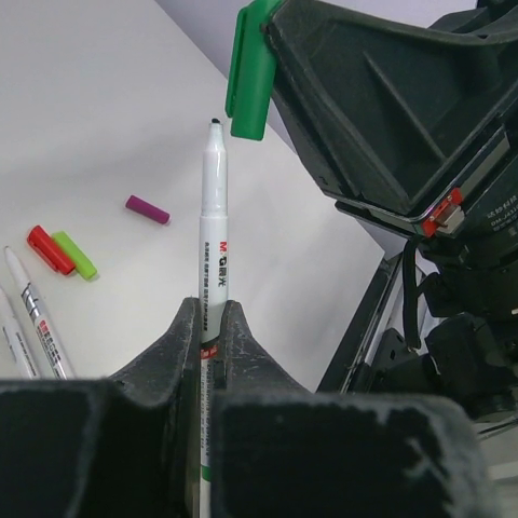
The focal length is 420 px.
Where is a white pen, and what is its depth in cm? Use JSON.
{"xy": [215, 221], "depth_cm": 13.6}
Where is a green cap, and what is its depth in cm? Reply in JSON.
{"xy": [251, 70], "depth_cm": 12.9}
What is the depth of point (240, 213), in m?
0.482
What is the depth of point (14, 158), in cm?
34.3
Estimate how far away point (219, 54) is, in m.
0.671
